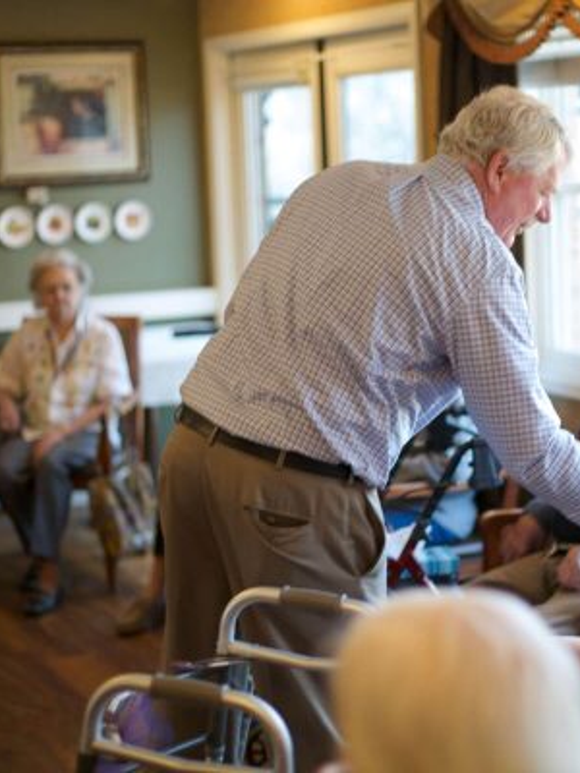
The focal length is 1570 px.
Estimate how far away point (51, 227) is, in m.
6.926
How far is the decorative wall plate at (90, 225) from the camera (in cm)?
702.7
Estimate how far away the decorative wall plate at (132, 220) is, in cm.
712.5
